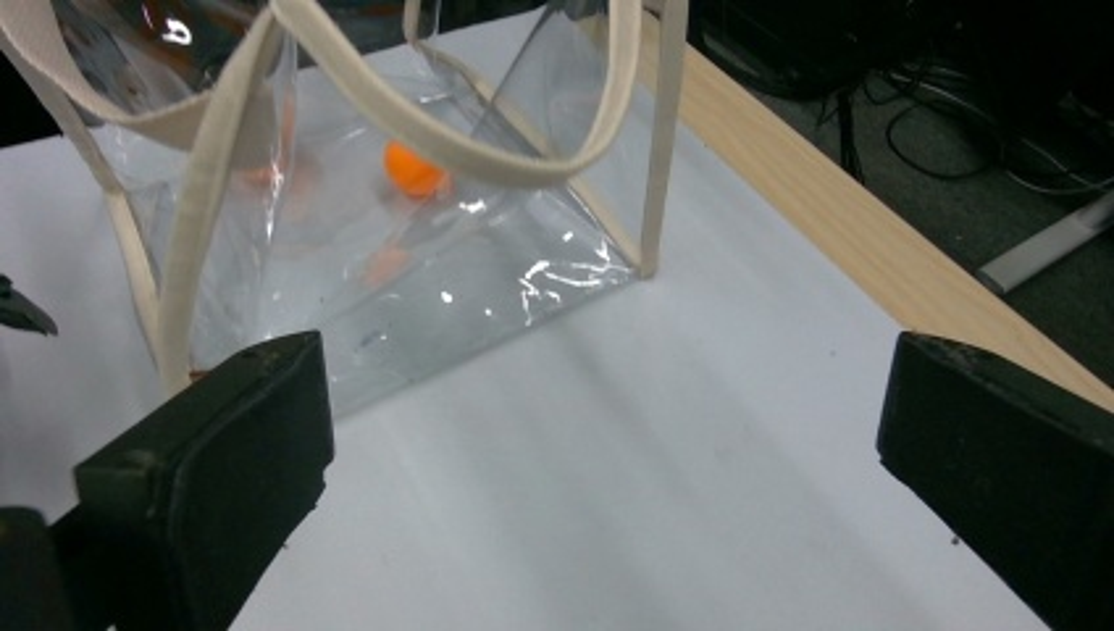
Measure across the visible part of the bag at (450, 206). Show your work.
Real size ≈ 31.8 cm
Edge pixels: (109, 206), (663, 206)
Apparent size = 663 - 109 = 554 px
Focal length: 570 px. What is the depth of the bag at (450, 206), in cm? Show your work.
Depth = focal length * real size / apparent size = 570 * 31.8 / 554 = 32.7 cm
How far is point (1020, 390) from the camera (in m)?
0.070
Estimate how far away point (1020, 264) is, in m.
1.178
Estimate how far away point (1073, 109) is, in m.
1.463
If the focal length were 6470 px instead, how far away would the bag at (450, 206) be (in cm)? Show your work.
Depth = focal length * real size / apparent size = 6470 * 31.8 / 554 = 371.4 cm
